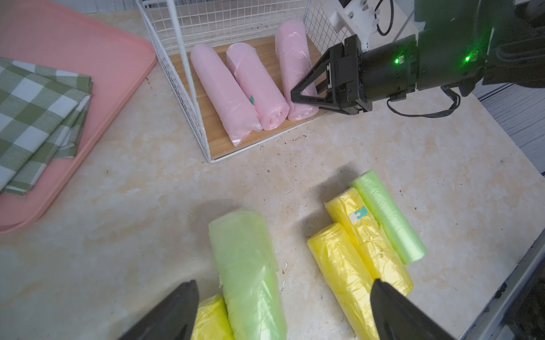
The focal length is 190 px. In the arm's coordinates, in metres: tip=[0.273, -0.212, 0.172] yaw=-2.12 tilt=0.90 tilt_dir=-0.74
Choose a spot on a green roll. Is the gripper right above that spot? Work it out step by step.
Green roll: at (247, 265)
Where the gripper would land: (253, 277)
Error right in the picture ~ -0.007 m
Error up in the picture ~ 0.011 m
Picture right, in the arm's axes = (cos(yaw), sin(yaw)) = (cos(-2.12), sin(-2.12)) = (-0.522, -0.853)
Picture up, in the arm's axes = (-sin(yaw), cos(yaw)) = (0.853, -0.522)
Move = error right * picture right + error up * picture up = -0.007 * (-0.522, -0.853) + 0.011 * (0.853, -0.522) = (0.013, 0.000) m
Goal = tip + move = (0.273, -0.212) + (0.013, 0.000) = (0.286, -0.212) m
Length of the move = sqrt(0.013**2 + 0.000**2) = 0.013 m
Lined up (within 0.02 m)? 0.013 < 0.02, so yes
